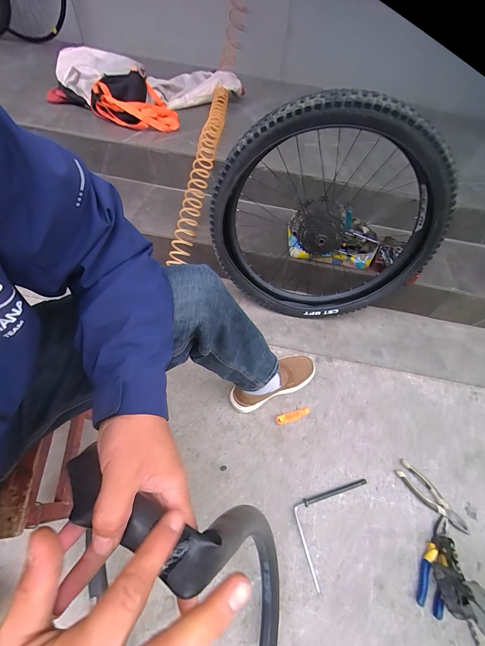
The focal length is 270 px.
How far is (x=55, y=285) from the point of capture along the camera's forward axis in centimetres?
28.6

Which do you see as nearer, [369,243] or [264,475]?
[264,475]

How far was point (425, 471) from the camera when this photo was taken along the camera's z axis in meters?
0.717

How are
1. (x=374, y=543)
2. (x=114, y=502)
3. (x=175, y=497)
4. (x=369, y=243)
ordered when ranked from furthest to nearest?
1. (x=369, y=243)
2. (x=374, y=543)
3. (x=175, y=497)
4. (x=114, y=502)

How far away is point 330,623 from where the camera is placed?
0.561 metres

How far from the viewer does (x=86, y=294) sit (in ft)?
1.003

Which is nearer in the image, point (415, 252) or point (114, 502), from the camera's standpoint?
point (114, 502)

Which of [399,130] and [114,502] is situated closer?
[114,502]

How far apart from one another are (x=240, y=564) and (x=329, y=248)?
2.681 feet

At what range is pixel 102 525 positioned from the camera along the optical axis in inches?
7.94

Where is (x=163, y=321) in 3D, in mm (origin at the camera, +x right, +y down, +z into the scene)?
(-93, -2, 315)

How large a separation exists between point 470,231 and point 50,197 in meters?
1.260

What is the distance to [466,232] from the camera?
983mm

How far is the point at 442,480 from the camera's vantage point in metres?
0.707

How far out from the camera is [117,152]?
1.098 m

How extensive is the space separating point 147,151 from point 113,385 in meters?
1.128

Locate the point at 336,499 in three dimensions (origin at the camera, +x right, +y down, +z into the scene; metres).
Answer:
(0.236, 0.442, 0.676)

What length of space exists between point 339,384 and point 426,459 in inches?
11.30

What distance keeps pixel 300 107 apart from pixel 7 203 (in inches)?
22.85

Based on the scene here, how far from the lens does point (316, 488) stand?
684 millimetres

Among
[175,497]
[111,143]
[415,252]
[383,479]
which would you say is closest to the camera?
[175,497]

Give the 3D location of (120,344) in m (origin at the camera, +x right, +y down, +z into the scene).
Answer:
(-0.125, 0.022, 0.277)

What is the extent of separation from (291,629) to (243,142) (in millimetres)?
1059
